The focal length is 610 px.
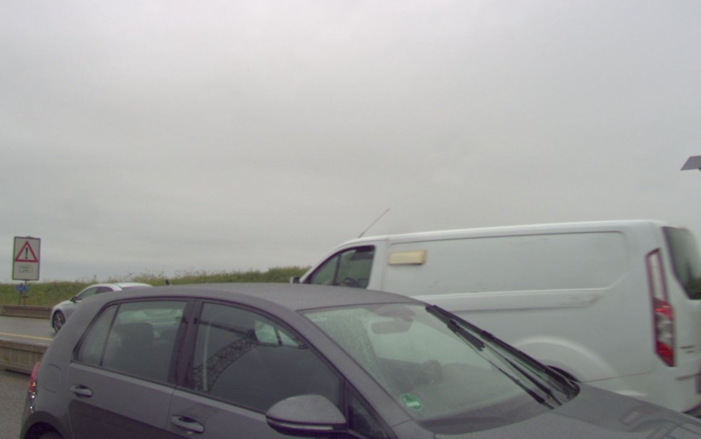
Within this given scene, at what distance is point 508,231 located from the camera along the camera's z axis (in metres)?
5.66

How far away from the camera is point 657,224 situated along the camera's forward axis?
195 inches

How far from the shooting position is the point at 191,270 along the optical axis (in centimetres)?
3576

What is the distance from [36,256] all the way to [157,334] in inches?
1070

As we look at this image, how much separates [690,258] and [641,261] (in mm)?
318

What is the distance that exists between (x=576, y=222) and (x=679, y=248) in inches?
30.6

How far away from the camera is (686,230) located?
4.85 metres

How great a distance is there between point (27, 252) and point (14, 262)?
76 centimetres

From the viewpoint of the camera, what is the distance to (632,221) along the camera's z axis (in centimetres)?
506

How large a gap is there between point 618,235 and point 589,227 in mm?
222

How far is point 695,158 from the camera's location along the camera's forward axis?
4831mm

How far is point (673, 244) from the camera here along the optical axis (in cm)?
485

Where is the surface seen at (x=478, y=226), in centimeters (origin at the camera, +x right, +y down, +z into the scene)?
(114, 8, 570)

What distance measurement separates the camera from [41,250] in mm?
29981

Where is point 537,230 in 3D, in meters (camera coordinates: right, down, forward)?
(1.60, 0.11, 5.52)

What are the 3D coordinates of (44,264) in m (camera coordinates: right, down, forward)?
(-14.78, 2.08, 27.70)

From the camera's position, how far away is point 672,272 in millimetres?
4813
